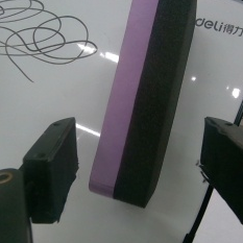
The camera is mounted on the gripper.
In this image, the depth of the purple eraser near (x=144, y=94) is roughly 11.5 cm.
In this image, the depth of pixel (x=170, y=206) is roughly 14.1 cm.
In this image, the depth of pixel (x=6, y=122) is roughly 18.2 cm.
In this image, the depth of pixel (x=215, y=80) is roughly 13.8 cm.
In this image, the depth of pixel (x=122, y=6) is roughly 16.6 cm.
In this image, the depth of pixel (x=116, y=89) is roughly 11.9 cm.
